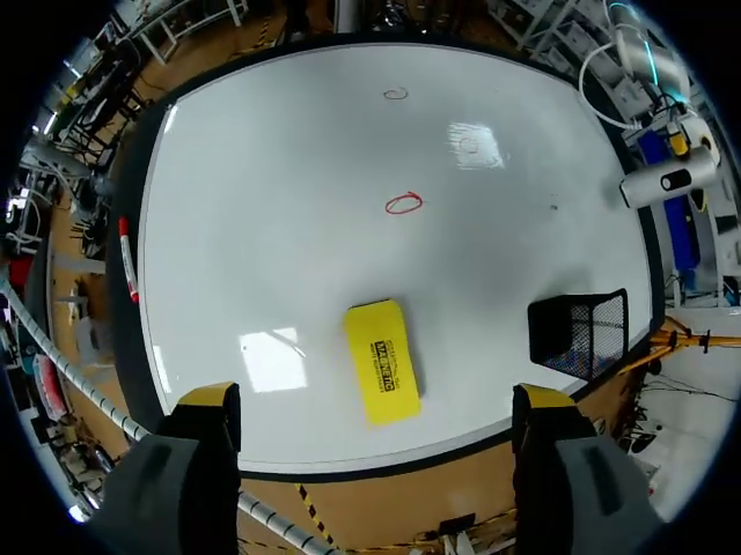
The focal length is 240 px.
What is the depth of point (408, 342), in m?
0.226
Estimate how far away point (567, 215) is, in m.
0.249
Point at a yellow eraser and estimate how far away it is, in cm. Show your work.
Pixel: (374, 326)
Opposite edges: (357, 368), (410, 356)
Size in pixels = √((410 − 357)² + (368 − 356)²) = 54 px
Real size ≈ 4.6 cm
Depth = focal length × real size ÷ size in pixels = 240 × 4.6 ÷ 54 = 20.4 cm
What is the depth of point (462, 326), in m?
0.230
